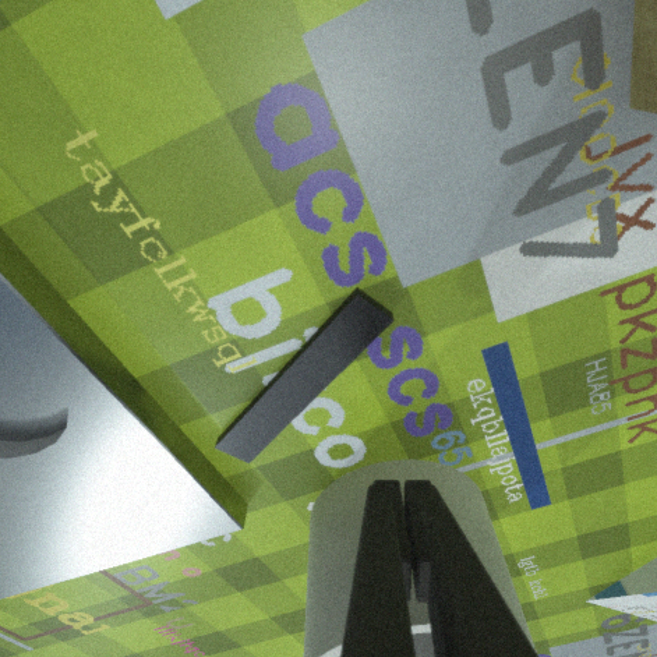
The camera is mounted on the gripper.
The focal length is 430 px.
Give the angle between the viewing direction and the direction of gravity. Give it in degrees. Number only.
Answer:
33
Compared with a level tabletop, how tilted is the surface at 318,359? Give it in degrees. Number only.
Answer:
0
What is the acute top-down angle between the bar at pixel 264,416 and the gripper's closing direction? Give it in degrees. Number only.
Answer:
50
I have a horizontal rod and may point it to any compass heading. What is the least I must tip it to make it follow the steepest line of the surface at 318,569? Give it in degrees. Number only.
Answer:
89
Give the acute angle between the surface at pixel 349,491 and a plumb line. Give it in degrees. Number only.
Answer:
0
